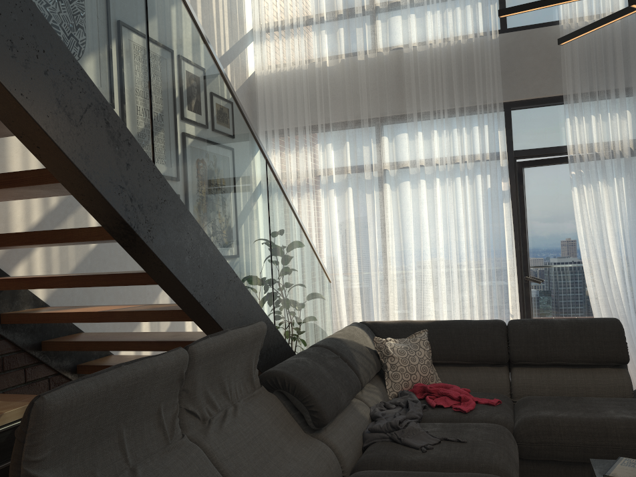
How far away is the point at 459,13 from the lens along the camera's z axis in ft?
17.5

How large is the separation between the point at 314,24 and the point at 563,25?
7.20 ft

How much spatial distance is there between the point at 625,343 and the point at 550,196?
2303 millimetres

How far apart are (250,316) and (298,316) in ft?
2.56

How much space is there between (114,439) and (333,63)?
455 centimetres

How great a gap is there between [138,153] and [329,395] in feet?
4.38

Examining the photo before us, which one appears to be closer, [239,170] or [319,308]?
[239,170]

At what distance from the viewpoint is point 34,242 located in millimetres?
2144

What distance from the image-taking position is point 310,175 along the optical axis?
18.4ft

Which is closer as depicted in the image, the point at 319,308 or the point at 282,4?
the point at 319,308

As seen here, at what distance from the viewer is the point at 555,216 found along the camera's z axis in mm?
5403

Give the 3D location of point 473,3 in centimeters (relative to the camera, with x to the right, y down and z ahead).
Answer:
(136, -207, 520)

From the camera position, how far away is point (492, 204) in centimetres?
514

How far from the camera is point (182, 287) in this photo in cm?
217

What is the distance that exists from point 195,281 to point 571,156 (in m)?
3.91

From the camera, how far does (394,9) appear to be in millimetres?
5568

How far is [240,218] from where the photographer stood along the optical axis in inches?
109

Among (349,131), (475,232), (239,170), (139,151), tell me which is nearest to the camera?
(139,151)

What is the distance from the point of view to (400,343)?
11.9 ft

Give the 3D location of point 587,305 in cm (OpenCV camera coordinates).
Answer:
(240, 60, 529)

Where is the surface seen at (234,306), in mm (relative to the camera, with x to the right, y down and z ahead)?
(-359, 295, 2556)

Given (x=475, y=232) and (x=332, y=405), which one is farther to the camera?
(x=475, y=232)

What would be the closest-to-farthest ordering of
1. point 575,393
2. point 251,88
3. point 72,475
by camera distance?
point 72,475
point 575,393
point 251,88
